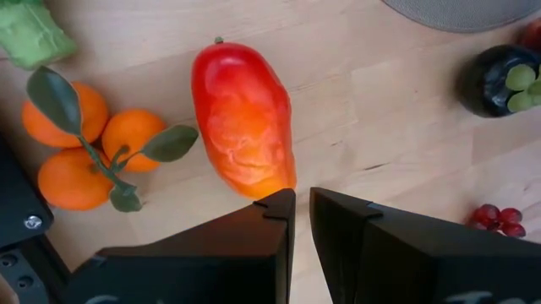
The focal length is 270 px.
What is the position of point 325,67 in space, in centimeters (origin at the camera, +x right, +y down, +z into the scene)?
(4.1, -6.9, 21.5)

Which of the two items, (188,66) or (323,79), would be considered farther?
(323,79)

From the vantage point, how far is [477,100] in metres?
0.243

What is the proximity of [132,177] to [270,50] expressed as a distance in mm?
135

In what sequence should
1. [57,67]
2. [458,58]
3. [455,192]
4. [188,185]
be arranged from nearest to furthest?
[57,67]
[188,185]
[458,58]
[455,192]

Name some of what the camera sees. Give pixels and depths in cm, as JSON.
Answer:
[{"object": "red-orange mango", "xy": [243, 118], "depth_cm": 15.6}]

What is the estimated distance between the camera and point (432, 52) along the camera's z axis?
0.243m

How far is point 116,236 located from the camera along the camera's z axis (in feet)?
0.671

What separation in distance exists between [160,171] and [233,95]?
88 mm

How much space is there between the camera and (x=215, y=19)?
0.180 meters

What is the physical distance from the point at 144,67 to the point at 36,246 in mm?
142

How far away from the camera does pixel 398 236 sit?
51mm

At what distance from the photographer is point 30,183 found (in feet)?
0.550

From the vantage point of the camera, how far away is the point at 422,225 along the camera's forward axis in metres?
0.059

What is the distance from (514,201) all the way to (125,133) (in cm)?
45.8

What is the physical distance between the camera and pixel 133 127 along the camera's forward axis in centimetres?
16.8

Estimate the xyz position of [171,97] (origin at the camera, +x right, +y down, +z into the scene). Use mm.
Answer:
(-69, -39, 186)

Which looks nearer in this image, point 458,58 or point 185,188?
point 185,188
